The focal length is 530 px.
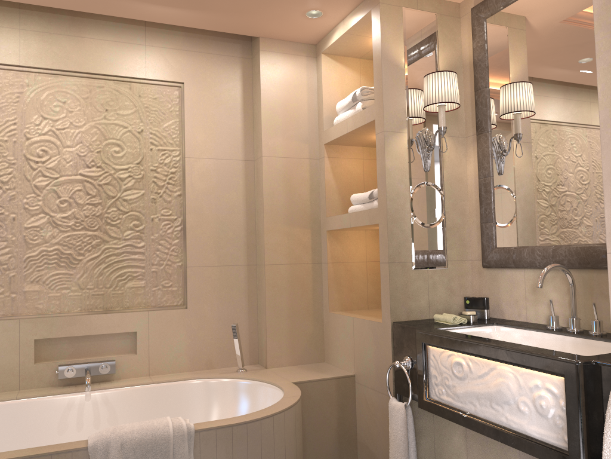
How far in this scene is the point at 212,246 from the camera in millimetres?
3133

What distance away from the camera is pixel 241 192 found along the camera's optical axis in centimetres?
322

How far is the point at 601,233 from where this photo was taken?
2034mm

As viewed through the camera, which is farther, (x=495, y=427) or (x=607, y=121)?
(x=495, y=427)

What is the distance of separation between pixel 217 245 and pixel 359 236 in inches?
34.1

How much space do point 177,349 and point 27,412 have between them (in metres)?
0.79

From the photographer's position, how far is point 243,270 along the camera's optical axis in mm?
3197

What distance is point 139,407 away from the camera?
2.74m

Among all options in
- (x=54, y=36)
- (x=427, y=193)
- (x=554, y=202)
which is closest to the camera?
(x=554, y=202)

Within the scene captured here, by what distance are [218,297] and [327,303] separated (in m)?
0.65

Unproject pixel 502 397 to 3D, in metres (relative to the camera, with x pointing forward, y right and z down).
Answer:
(1.82, 0.68, 0.58)

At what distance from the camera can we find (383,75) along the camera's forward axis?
259cm

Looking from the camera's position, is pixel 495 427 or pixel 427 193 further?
pixel 427 193

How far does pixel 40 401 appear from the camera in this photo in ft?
8.50

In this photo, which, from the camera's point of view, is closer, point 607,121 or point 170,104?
point 607,121

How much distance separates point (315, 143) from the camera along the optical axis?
3.27 metres

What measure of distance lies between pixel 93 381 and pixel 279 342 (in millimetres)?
1028

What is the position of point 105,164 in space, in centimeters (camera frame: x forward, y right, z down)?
(295, -112, -36)

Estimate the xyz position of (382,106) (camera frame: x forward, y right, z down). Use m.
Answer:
(2.59, 0.38, -0.60)

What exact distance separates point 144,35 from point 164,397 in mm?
2026

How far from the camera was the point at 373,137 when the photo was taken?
3.06m

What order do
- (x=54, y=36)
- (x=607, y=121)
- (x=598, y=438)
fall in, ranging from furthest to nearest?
(x=54, y=36), (x=598, y=438), (x=607, y=121)

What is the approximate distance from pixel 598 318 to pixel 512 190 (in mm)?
702
